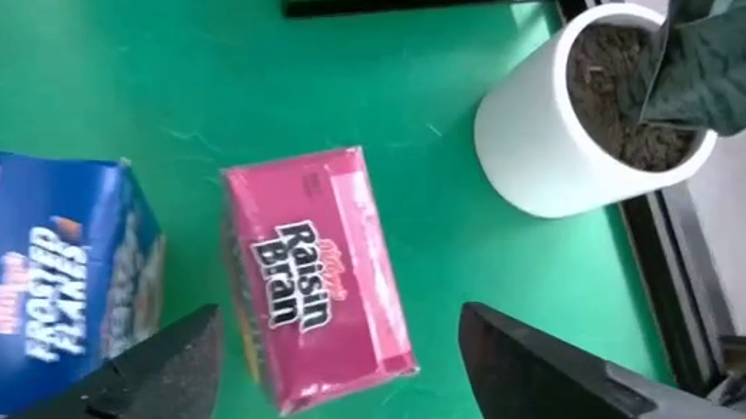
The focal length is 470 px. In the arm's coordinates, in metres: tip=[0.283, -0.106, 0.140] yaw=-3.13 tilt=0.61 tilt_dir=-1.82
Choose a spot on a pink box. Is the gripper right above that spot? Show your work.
Pink box: at (315, 278)
Going straight down, the gripper lands at: (335, 333)
Offset right in the picture: about -0.006 m
Offset up in the picture: about 0.015 m
Picture right, in the arm's axes = (cos(yaw), sin(yaw)) = (cos(-3.13), sin(-3.13)) = (-1.000, -0.012)
Picture up, in the arm's axes = (-sin(yaw), cos(yaw)) = (0.012, -1.000)
Move = offset right * picture right + offset up * picture up = -0.006 * (-1.000, -0.012) + 0.015 * (0.012, -1.000) = (0.006, -0.015) m
New position = tip + move = (0.283, -0.106) + (0.006, -0.015) = (0.289, -0.121) m
Distance to move = sqrt(0.006^2 + (-0.015)^2) = 0.016 m
Lined up (within 0.02 m)? 0.016 < 0.02, so yes
